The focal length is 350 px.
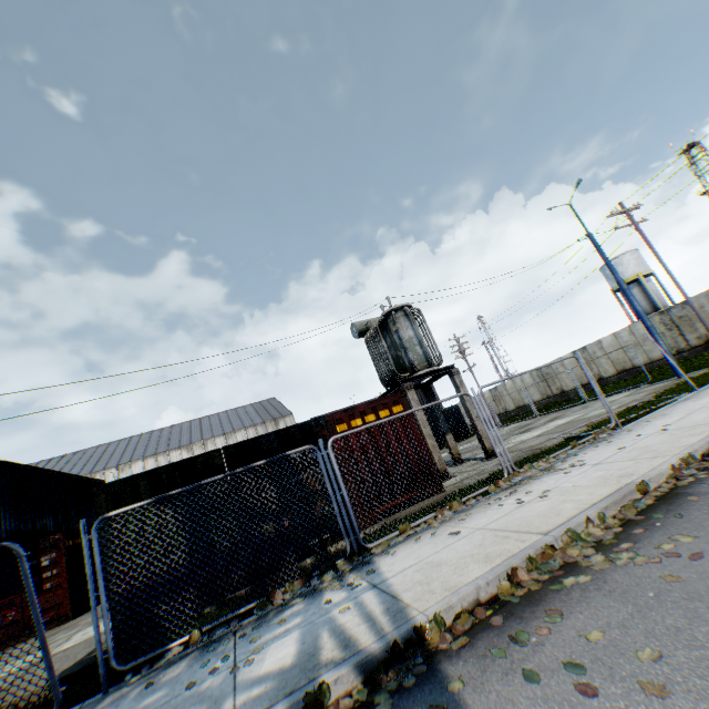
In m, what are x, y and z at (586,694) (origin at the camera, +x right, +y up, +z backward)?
(1.46, -2.14, -2.23)

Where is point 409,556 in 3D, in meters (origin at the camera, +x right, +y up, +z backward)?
(0.85, -3.12, -5.48)

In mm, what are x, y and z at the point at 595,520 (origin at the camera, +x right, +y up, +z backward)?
(3056, -2101, -4496)

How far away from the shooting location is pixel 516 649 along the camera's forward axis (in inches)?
113

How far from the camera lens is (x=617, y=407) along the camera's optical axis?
1371cm

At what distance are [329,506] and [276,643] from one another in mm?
4562

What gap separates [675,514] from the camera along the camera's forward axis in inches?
161

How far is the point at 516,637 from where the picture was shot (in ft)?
9.87

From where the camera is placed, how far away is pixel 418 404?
12.4 m

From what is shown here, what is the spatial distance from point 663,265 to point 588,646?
921 inches

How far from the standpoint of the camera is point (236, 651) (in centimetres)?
438

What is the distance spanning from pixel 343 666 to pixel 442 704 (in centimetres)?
97

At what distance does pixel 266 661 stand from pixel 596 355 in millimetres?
31443

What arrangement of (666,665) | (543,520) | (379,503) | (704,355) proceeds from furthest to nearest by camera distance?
(704,355)
(379,503)
(543,520)
(666,665)

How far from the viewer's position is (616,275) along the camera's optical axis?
16844mm

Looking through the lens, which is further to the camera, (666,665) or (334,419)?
(334,419)

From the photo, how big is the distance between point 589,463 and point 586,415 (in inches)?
363

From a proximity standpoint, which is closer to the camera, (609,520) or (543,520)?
(609,520)

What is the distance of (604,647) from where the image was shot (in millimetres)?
2549

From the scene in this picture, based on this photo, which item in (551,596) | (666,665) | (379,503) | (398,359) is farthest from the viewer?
(398,359)

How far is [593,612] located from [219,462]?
24.5 feet

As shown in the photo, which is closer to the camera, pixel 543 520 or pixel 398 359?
pixel 543 520

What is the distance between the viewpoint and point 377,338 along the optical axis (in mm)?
14086
